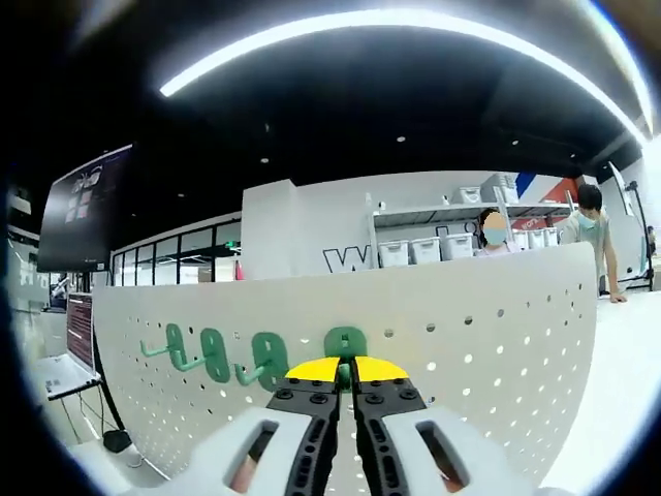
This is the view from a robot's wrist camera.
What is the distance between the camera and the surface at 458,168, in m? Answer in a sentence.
The photo places the surface at 458,168 at a depth of 2.63 m.
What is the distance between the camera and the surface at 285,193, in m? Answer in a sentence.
The photo places the surface at 285,193 at a depth of 2.76 m.
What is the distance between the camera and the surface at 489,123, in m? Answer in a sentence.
The photo places the surface at 489,123 at a depth of 1.77 m.
